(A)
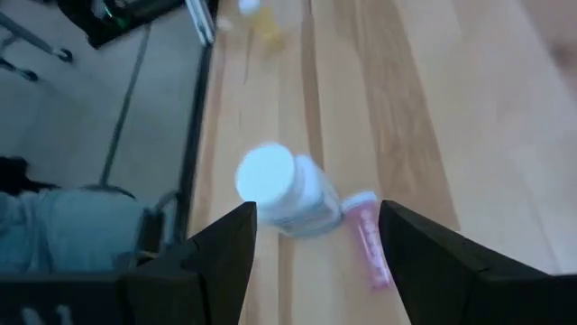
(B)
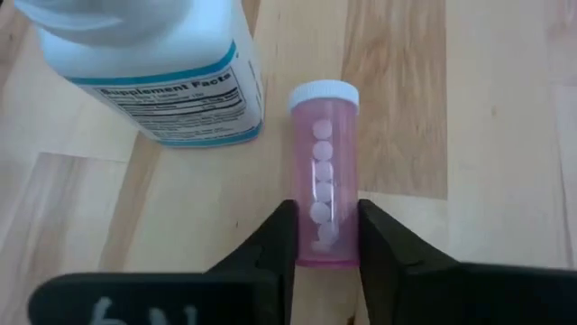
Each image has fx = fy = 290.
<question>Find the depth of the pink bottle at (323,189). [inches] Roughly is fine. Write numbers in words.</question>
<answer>four inches</answer>
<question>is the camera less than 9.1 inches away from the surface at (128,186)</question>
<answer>yes</answer>
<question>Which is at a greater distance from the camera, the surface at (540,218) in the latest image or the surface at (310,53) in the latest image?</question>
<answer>the surface at (310,53) in the latest image</answer>
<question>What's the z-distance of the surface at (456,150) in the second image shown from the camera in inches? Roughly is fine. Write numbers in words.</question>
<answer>five inches</answer>
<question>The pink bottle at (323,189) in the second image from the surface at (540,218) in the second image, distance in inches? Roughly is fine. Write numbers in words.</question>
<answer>three inches</answer>
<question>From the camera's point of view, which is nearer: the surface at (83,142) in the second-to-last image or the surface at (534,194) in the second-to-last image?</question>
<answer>the surface at (534,194) in the second-to-last image</answer>
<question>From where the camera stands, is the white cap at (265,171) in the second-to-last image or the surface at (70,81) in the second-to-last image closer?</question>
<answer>the white cap at (265,171) in the second-to-last image</answer>
